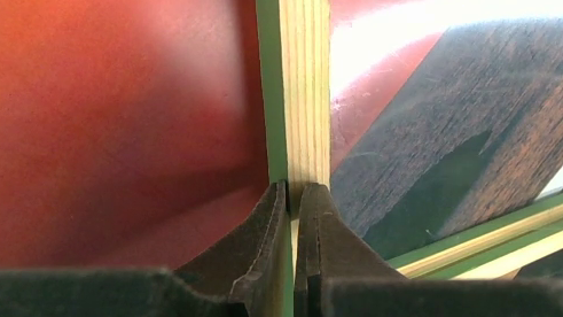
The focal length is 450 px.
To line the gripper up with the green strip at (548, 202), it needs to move 0.138 metres to the right.
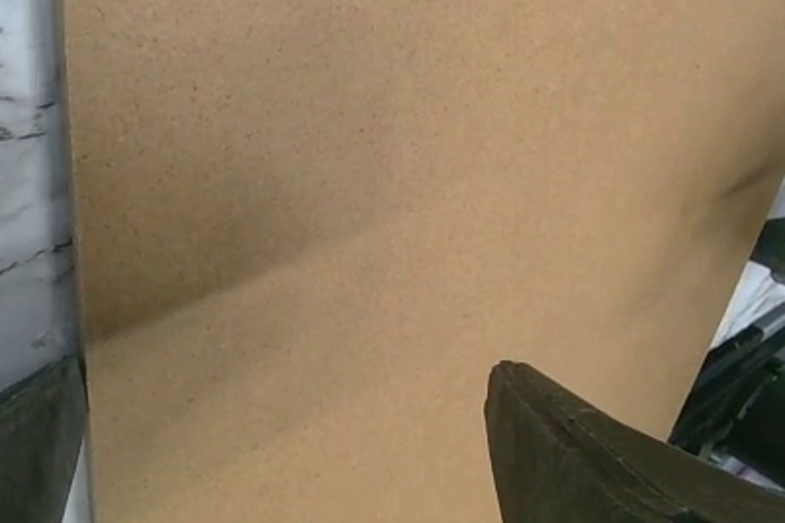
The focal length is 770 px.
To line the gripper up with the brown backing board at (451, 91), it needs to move 0.035 metres to the right.
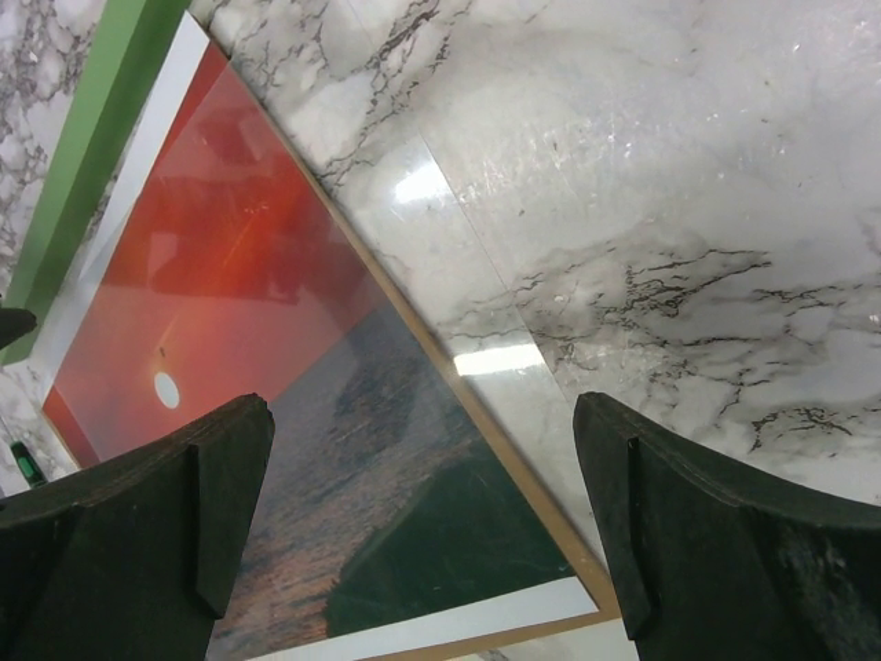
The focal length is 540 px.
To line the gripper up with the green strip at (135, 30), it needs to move 0.126 metres to the left.
